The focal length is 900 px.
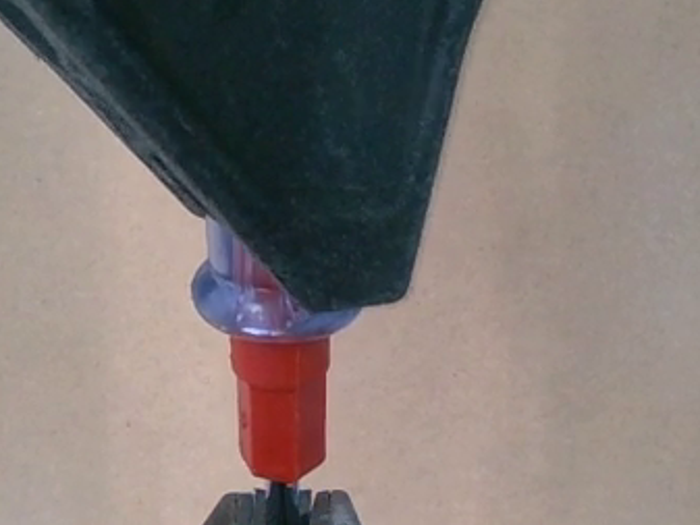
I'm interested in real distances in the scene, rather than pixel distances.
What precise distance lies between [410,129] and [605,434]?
0.225 meters

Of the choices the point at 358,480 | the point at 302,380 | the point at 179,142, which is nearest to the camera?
the point at 179,142

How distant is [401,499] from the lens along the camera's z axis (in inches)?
11.21

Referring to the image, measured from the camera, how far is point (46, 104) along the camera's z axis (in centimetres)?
29.2

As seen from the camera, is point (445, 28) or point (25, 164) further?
point (25, 164)

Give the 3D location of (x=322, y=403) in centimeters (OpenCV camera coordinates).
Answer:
(-0.3, 1.8, 11.2)

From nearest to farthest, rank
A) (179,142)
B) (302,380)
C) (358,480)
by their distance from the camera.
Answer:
(179,142) → (302,380) → (358,480)

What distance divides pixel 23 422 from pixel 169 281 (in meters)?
0.067

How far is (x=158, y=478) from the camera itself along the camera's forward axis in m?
0.285

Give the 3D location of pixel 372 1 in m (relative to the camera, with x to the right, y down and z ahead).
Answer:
(0.002, -0.022, 0.079)

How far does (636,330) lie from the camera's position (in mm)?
289

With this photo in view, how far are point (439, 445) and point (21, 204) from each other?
156mm

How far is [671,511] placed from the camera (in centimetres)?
28.5

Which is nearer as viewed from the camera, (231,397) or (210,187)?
(210,187)

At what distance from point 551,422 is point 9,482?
0.179 metres

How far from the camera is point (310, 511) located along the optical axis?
12.8cm

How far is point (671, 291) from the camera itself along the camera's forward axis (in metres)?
0.290

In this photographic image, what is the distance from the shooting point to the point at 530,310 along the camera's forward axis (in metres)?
0.289

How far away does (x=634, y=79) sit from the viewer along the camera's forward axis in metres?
0.293

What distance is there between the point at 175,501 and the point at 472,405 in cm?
10.2

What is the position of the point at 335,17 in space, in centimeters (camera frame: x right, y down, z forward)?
(-0.1, -2.0, 7.8)

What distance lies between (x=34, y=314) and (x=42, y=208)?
0.034 m
